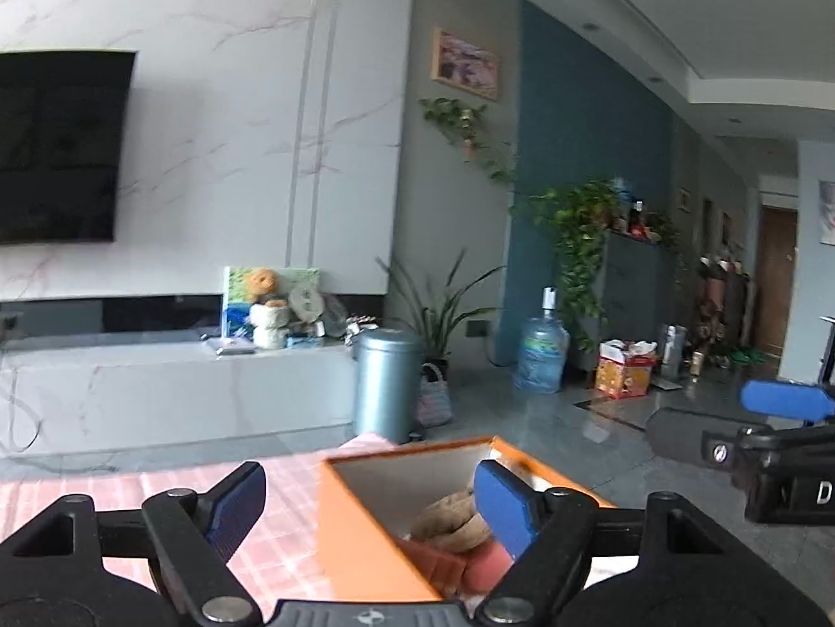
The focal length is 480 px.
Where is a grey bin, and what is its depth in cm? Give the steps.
Pixel: (387, 354)
Edge pixels: (357, 382), (418, 388)
Apparent size = sqrt((418 - 357)^2 + (388 - 382)^2) = 61 px
True size ≈ 22.2 cm
Distance from the camera = focal length * true size / apparent size = 480 * 22.2 / 61 = 174.7 cm
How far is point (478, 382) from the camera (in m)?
2.54
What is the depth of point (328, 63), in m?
1.73
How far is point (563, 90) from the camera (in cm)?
245.6
